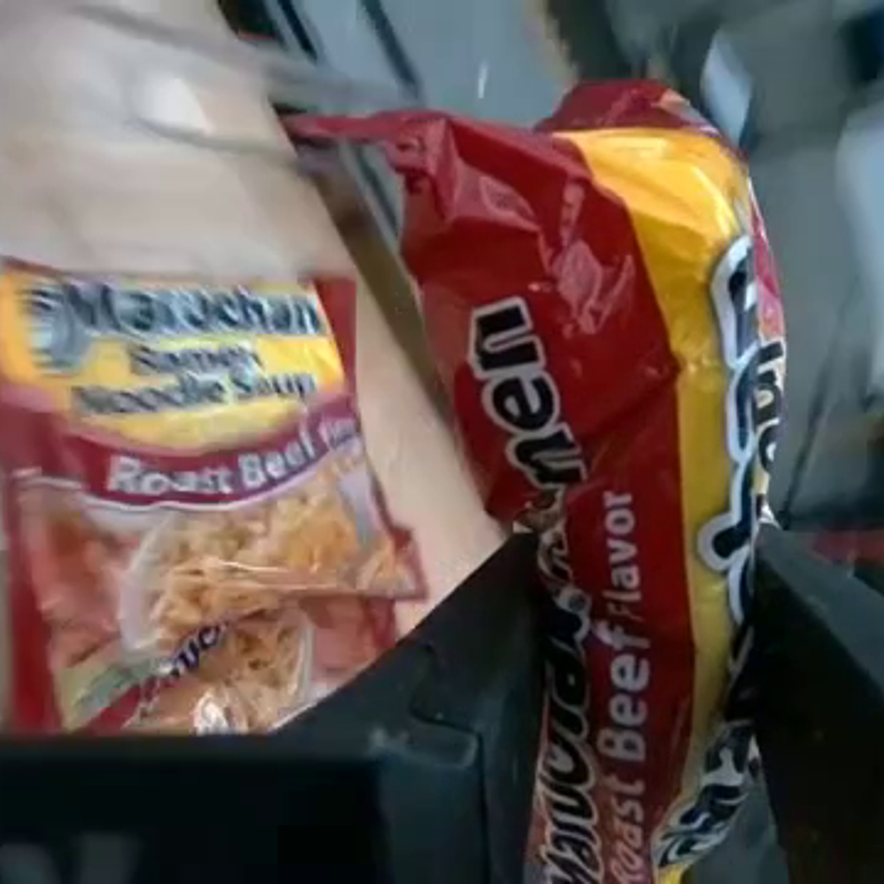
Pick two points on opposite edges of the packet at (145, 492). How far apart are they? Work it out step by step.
Real size ≈ 10.0 cm
Endpoints: (3, 520), (364, 451)
Apparent size = √((364 − 3)² + (520 − 451)²) = 368 px
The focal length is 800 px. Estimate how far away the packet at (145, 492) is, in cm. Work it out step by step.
Depth = focal length × real size / apparent size = 800 × 10.0 / 368 = 21.7 cm
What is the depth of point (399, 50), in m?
0.356
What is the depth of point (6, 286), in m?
0.194
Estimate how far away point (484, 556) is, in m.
0.370
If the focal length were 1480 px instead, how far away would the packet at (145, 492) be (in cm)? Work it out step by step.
Depth = focal length × real size / apparent size = 1480 × 10.0 / 368 = 40.2 cm
